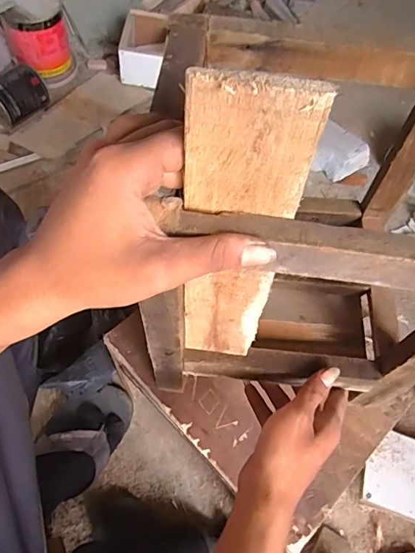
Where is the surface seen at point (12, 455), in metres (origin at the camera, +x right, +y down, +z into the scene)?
(-0.157, 0.144, 0.358)

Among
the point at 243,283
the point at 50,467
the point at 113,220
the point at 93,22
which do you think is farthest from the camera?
the point at 93,22

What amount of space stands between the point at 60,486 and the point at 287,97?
639mm

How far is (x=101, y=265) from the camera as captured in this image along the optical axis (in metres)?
0.218

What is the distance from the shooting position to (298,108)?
0.611 feet

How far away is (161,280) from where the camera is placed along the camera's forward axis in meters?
0.222

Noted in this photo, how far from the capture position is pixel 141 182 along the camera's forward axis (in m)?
0.211

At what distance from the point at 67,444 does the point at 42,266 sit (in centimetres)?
53.0

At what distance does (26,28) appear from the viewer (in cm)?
105.5

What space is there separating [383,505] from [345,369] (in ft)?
1.144

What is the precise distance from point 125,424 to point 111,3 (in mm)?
1196

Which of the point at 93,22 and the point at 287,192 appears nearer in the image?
the point at 287,192

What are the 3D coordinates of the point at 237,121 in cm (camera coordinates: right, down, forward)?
(1.3, -7.0, 19.6)

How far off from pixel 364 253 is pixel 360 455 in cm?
34.7

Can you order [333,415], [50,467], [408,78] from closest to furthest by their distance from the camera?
[408,78] < [333,415] < [50,467]

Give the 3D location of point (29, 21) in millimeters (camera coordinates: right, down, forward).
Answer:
(-430, -618, 1046)

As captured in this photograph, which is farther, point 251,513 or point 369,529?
point 369,529

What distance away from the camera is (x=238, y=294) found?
1.074ft

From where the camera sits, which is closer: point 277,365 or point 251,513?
point 251,513

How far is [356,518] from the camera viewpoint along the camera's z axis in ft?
2.188

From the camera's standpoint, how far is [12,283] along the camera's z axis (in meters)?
0.230

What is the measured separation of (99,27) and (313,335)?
1233mm

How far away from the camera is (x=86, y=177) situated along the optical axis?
21.1 cm
